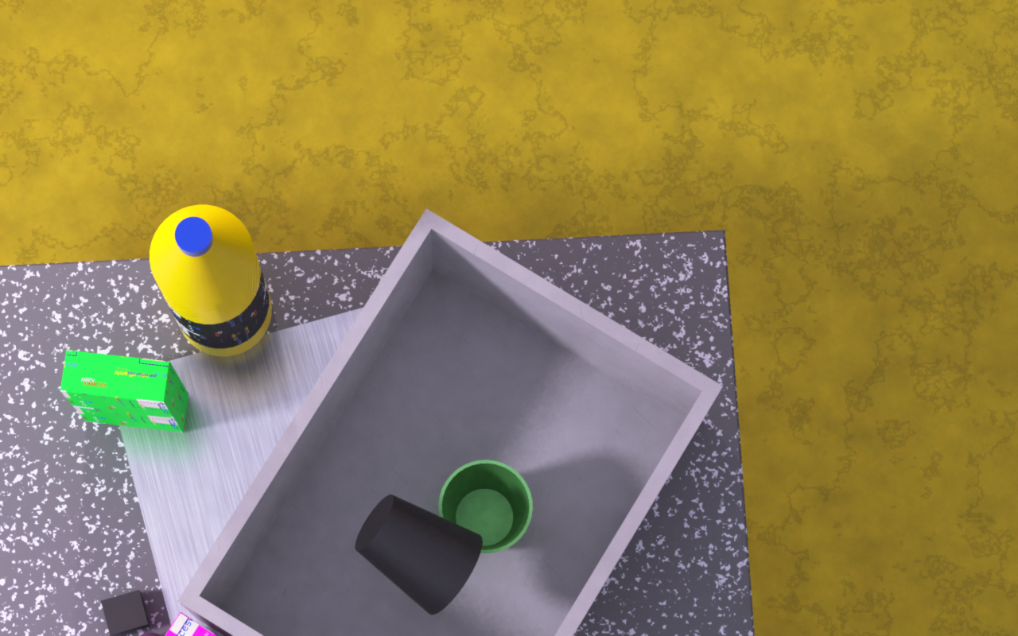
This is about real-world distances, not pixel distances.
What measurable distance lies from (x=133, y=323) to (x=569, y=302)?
16.98 inches

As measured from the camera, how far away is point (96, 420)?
2.438 metres

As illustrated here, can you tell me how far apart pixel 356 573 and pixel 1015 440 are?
1134mm

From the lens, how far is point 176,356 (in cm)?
247.0

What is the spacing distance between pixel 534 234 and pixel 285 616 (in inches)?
38.93

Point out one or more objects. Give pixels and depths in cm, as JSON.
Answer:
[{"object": "cup", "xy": [419, 552], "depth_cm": 227.9}, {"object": "box", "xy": [125, 390], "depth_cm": 229.3}]

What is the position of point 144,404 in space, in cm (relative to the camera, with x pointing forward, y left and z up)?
(231.1, 31.5, -7.5)

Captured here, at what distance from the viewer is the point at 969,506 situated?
3254 millimetres

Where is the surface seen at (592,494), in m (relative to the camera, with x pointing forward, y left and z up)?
(2.450, -0.076, -0.161)

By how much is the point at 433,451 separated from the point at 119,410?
0.960ft

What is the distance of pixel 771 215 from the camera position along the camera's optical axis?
3.319 metres

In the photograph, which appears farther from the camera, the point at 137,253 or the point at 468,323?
the point at 137,253

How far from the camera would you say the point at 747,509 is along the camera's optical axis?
3.247 meters

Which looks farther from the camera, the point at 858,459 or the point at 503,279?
the point at 858,459

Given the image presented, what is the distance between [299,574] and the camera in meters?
2.430

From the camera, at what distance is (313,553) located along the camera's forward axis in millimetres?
2434

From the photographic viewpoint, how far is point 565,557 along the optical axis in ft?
8.000
